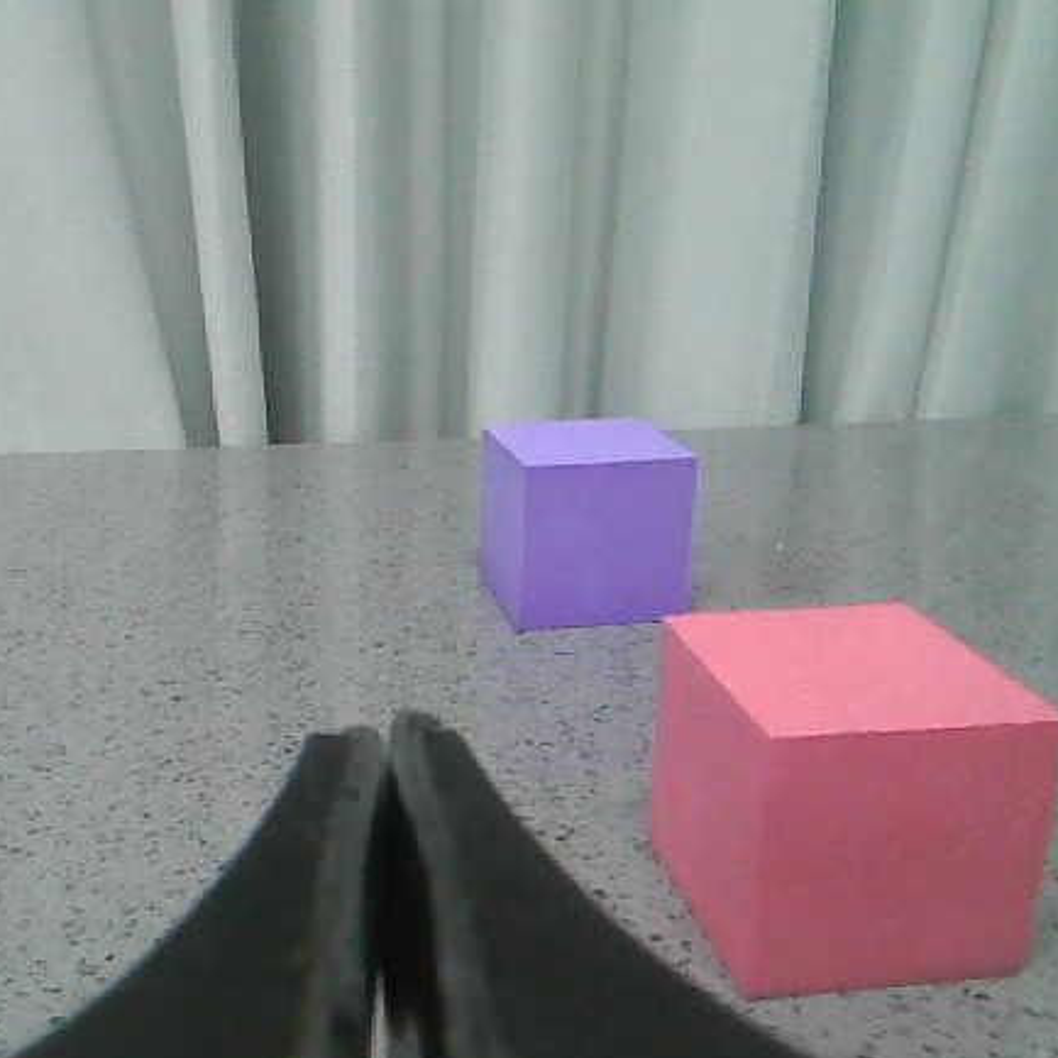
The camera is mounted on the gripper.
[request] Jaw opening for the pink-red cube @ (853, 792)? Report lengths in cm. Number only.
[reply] 8.7
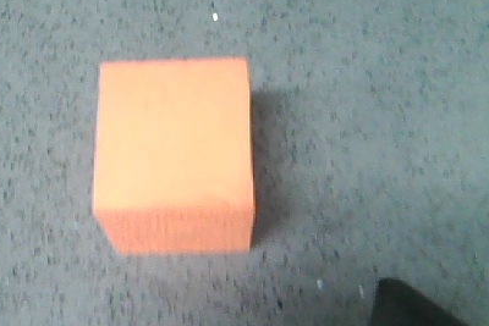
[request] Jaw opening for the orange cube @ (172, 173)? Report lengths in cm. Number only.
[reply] 5.9
